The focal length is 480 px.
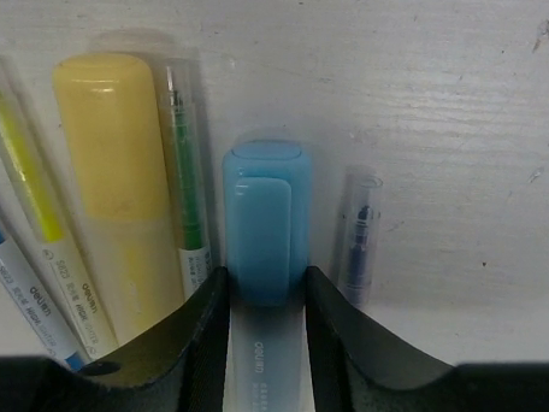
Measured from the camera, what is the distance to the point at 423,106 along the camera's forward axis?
0.122 metres

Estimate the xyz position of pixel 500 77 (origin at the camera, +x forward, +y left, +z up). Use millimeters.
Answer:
(118, -56, 32)

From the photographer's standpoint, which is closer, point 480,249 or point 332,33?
point 332,33

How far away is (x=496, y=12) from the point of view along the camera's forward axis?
111mm

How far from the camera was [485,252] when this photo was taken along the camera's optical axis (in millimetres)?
143

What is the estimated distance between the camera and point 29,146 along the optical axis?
13.2 cm

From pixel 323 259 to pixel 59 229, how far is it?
8.1 cm

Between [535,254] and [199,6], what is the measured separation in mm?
119

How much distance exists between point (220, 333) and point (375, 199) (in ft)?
0.181

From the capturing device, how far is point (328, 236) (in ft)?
0.469

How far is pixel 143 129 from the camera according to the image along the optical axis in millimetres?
115

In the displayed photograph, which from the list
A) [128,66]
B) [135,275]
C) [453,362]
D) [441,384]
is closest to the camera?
[441,384]

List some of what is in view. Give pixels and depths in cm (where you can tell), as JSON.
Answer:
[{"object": "fat yellow marker", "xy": [113, 180], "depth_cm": 12.0}, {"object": "blue marker", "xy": [266, 217], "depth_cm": 12.5}, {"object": "yellow-ink clear pen", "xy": [25, 175]}]

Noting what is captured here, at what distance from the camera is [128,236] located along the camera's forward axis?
13.0 centimetres

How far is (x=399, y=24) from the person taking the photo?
0.371ft

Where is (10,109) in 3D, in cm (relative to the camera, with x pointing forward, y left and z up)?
(12.8, 7.2, 2.6)

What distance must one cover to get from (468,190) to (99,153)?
0.100m

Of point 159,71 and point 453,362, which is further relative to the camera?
point 453,362
